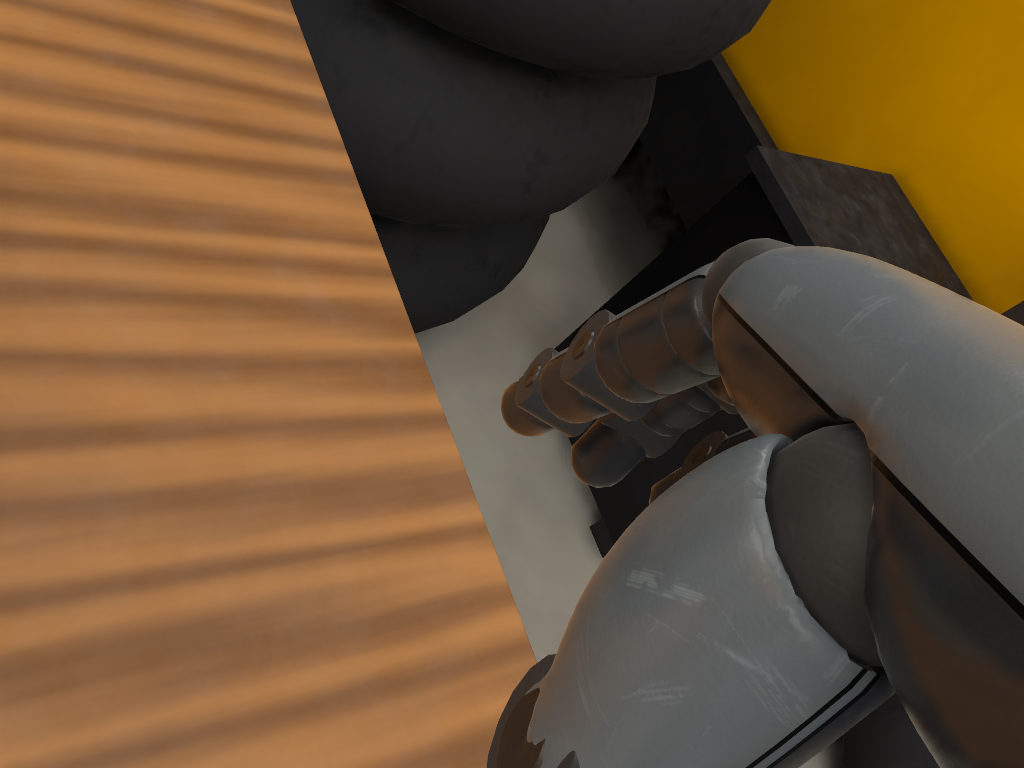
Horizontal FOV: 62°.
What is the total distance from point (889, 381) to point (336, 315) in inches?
21.01

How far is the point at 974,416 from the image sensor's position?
0.239 ft

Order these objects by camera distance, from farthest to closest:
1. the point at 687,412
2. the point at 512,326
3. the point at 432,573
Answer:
the point at 512,326 > the point at 432,573 > the point at 687,412

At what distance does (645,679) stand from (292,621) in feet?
1.35

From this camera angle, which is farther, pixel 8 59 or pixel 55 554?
pixel 8 59

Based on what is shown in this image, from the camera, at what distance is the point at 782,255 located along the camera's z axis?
0.398ft

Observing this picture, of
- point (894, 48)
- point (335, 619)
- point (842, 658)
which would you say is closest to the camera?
point (842, 658)

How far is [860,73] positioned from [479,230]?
86.7cm

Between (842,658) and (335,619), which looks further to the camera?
(335,619)

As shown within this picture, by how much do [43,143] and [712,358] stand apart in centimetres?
52.4

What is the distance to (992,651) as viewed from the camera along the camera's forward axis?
6.1 centimetres

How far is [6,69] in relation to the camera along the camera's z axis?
54.2 centimetres

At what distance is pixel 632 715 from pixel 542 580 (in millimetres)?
1596

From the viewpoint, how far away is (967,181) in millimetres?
1604

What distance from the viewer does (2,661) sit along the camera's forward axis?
38.3cm

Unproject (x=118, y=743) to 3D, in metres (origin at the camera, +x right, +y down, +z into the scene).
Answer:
(-0.180, 0.164, 0.392)

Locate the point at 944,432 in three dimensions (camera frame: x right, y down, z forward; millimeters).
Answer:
(37, 4, 74)

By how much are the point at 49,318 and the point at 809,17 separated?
178.1cm

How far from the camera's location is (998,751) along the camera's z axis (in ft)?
0.20

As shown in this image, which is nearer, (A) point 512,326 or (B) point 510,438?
(B) point 510,438

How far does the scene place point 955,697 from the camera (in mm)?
64

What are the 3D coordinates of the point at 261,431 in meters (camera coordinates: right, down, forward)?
(-0.150, 0.028, 0.514)

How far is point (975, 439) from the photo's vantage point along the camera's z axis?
7.1 cm
